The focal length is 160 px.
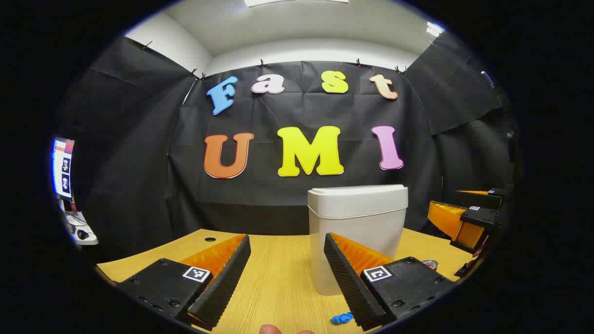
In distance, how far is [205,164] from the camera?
79.4 cm

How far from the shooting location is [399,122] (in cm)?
77.6

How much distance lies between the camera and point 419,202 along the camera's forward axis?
659mm

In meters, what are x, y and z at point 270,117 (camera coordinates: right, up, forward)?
(-0.157, 0.340, 0.884)

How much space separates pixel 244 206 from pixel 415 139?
3.591 ft

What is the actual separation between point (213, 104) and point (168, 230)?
98.6 cm

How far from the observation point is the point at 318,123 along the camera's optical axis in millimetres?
889

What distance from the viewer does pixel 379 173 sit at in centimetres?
77.6

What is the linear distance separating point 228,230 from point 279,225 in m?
0.292

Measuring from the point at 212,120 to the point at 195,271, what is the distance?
40.35 inches

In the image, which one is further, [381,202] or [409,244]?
[409,244]

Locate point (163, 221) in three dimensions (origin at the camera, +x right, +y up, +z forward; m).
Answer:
(-0.769, -0.353, 0.597)

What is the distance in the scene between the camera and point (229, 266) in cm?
8.1

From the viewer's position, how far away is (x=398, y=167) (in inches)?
29.62

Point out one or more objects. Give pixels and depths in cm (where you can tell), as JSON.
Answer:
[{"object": "small blue crumpled paper", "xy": [342, 318]}, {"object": "table", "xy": [278, 284], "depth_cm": 29.0}, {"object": "can", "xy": [429, 263]}]

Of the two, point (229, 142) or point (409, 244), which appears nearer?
point (409, 244)

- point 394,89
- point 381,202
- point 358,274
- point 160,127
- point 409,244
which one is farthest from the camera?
point 394,89

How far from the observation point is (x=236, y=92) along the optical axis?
0.898 meters
